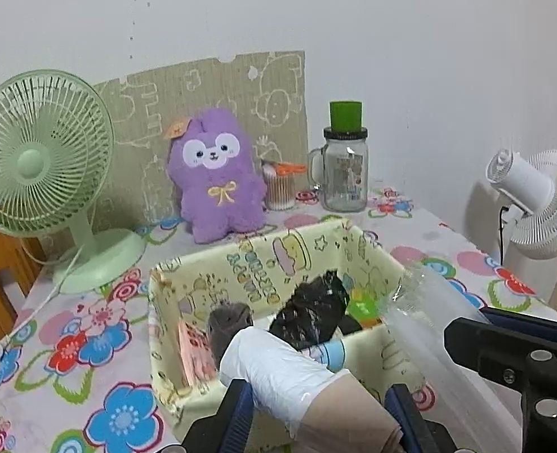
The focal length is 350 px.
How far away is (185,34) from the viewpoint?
1.718 feet

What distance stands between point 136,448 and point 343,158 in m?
0.489

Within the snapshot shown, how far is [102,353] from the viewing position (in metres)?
0.338

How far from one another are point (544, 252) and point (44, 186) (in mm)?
932

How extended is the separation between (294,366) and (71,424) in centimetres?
28.5

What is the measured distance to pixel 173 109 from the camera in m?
0.574

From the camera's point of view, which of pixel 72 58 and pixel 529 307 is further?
pixel 72 58

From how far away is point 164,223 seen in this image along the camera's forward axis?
0.633 m

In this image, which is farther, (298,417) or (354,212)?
(354,212)

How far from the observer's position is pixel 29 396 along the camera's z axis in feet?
0.920

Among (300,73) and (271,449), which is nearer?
(271,449)

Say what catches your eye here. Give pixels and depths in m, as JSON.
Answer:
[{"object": "roll", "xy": [312, 396], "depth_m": 0.095}]

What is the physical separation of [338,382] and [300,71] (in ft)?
2.001

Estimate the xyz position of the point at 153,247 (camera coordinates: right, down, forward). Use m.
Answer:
(-0.208, 0.027, 0.550)

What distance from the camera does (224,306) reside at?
258 millimetres

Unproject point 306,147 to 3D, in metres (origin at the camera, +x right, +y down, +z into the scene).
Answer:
(0.052, -0.156, 0.670)

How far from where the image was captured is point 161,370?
188mm

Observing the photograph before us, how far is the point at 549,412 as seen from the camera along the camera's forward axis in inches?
1.94
